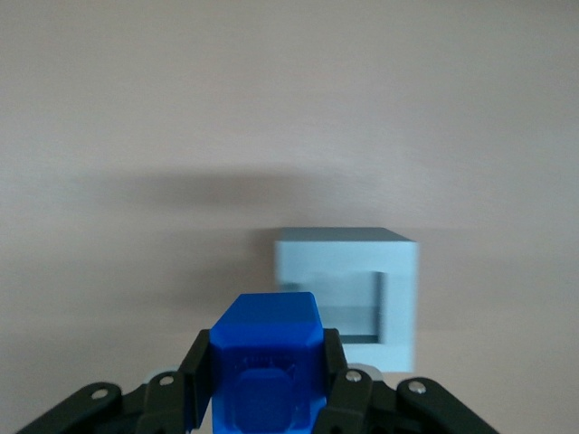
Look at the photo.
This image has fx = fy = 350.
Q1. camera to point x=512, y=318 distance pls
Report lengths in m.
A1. 0.305

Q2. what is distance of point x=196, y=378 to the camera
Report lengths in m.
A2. 0.116

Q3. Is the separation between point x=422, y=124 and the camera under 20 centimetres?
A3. no

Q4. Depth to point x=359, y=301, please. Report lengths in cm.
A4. 23.0

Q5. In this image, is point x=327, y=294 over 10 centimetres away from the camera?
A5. yes

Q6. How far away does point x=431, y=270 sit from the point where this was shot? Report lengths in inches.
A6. 11.8

